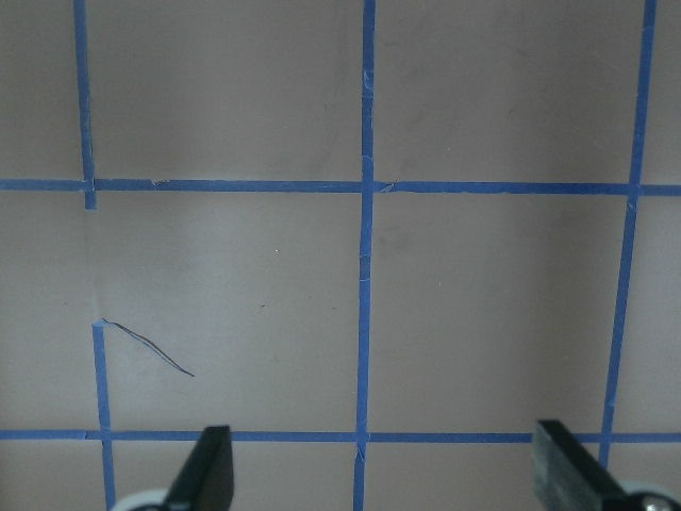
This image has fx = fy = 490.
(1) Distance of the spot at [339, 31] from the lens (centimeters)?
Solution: 41.6 centimeters
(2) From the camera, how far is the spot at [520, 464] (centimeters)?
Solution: 48.5 centimeters
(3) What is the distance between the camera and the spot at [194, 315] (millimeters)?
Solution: 457 millimeters
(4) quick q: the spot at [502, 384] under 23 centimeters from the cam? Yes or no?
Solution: No
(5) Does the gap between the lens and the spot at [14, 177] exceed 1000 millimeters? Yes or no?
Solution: No
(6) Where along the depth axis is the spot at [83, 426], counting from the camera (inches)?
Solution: 18.7 inches
